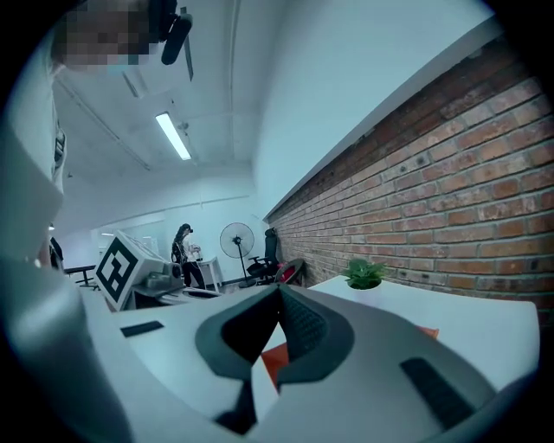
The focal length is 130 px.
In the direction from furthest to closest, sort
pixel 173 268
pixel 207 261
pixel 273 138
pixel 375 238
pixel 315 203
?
1. pixel 207 261
2. pixel 273 138
3. pixel 315 203
4. pixel 375 238
5. pixel 173 268

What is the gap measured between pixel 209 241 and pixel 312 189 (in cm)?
278.8

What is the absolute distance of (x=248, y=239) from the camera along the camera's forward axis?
3.054 meters

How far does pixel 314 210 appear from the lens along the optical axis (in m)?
1.173

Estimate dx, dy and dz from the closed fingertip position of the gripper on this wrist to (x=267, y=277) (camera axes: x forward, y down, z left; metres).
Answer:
(2.355, 1.054, 0.194)

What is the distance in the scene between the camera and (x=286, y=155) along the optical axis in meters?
1.218

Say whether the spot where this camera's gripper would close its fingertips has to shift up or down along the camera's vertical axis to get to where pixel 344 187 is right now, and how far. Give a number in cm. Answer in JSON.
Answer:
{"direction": "up", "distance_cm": 27.3}

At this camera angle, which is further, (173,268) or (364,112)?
(364,112)

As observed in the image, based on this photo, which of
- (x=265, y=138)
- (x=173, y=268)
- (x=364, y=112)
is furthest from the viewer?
(x=265, y=138)

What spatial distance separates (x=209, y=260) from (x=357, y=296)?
2.891 m

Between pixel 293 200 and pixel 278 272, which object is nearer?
pixel 293 200

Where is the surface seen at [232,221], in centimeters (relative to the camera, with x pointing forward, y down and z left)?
(314.6, 1.4, 113.4)

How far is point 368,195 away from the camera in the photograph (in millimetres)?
617

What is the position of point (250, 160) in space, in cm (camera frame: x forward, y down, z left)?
(337.2, -168.0, 75.7)

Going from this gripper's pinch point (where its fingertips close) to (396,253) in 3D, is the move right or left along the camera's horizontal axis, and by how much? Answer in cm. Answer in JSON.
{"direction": "right", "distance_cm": 57.5}

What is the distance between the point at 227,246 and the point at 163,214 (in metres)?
1.965

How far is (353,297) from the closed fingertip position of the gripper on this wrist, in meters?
0.361

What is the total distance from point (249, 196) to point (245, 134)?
1.496 metres

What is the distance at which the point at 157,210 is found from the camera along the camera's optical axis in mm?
2715

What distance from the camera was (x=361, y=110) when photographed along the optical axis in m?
0.396

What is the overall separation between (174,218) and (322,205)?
3.487 meters

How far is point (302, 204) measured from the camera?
54.68 inches

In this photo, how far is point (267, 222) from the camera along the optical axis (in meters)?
3.345

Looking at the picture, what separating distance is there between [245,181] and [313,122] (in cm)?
286.9

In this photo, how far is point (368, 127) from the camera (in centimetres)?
45.4

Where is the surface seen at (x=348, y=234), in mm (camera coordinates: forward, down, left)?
(806, 84, -467)

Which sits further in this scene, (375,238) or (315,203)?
(315,203)
